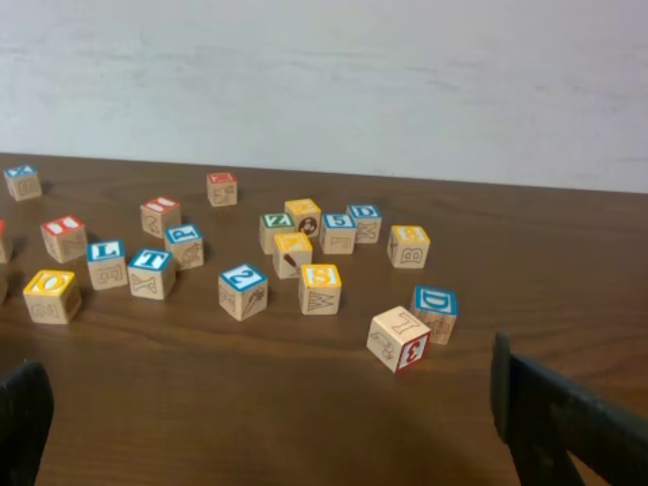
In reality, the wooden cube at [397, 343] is 0.044m wide.
